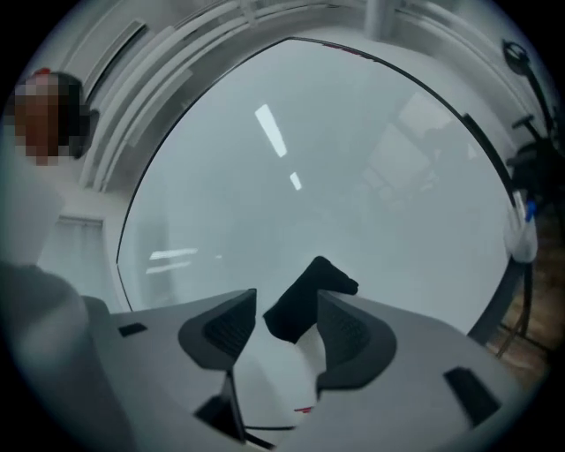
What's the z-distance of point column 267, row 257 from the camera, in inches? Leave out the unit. 7.1
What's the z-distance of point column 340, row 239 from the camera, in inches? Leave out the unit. 6.3
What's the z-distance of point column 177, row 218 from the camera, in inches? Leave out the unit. 9.5
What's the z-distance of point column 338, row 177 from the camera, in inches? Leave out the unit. 6.5
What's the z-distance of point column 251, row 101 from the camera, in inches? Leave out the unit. 21.8
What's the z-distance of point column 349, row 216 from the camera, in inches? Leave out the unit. 6.2
